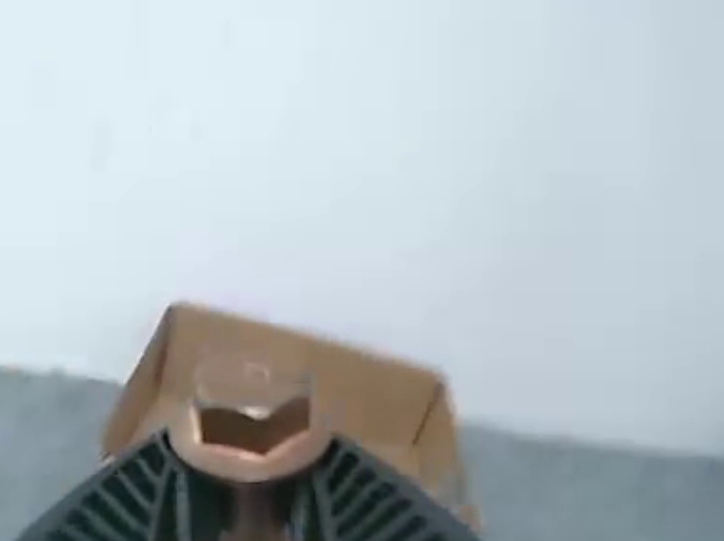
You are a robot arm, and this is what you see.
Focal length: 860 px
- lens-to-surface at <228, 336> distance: 0.558 m
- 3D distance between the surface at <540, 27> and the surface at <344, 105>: 0.129 m
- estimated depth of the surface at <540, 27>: 0.542 m
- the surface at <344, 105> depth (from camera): 0.531 m
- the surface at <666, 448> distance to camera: 0.725 m
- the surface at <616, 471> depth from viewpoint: 0.668 m
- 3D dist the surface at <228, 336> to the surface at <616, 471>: 0.321 m
